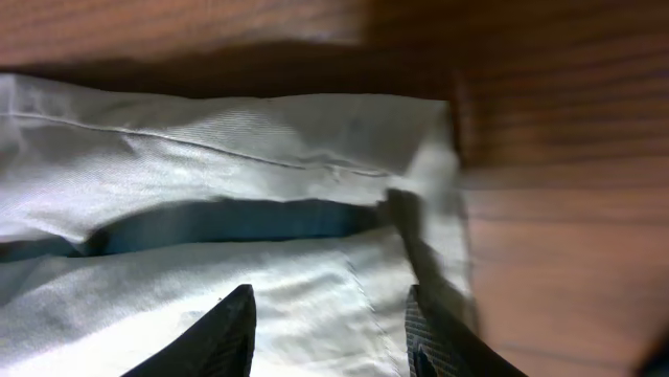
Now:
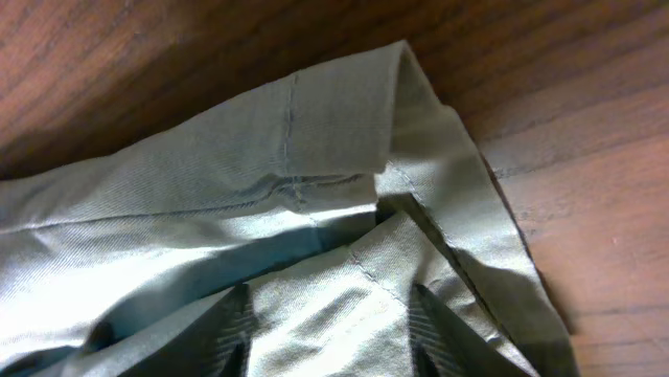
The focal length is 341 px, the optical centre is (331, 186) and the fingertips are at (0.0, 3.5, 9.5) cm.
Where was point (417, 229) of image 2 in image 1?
[401, 243]
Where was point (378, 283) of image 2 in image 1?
[355, 275]
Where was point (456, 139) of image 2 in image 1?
[449, 178]
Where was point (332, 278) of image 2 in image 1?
[320, 258]
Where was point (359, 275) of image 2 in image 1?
[343, 263]
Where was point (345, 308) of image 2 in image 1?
[319, 287]
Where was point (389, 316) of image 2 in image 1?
[351, 305]
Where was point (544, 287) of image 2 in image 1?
[472, 311]
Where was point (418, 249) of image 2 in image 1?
[396, 260]
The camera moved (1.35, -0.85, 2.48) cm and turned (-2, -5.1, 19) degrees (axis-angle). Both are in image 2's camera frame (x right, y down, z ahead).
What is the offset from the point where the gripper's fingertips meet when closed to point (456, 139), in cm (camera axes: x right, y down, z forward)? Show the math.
Match in image 1: (449, 178)
Lens distortion: small, but the parallax is too slight for a reliable depth
Estimated depth ≈ 7.5 cm
Right of the camera = (x − centre x) × depth / focal length = (456 − 331) × 7.5 / 341 = 2.7 cm
Down from the camera = (y − centre y) × depth / focal length = (139 − 186) × 7.5 / 341 = -1.0 cm
Offset = (right, down, depth) − fingertips = (2.7, -1.0, 7.5) − (0.0, 3.5, 9.5) = (2.7, -4.5, -2.0) cm
Would the fingertips close on that exact spot? no
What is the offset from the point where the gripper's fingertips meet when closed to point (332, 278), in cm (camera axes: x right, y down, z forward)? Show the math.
Match in image 1: (320, 258)
Lens distortion: small
Corrected for the turn = (320, 258) rotated by (2, 5.1, -19) degrees = (372, 241)
Shift in x = 372 − 332 = 40 px
Pixels from centre = 372 − 331 = 41 px
Depth = (focal length × move right − pixels from centre × move ahead) / shift = (341 × 1.35 − 41 × 2.48) / 40 = (460.35 − 101.68) / 40 = 358.67 / 40 = 9.0 cm
Right of the camera = (x − centre x) × depth / focal length = (332 − 331) × 9.0 / 341 = 0.0 cm
Down from the camera = (y − centre y) × depth / focal length = (278 − 186) × 9.0 / 341 = 2.4 cm
Offset = (right, down, depth) − fingertips = (0.0, 2.4, 9.0) − (0.0, 3.5, 9.5) = (0.0, -1.1, -0.5) cm
Would the fingertips close on that exact spot? maybe
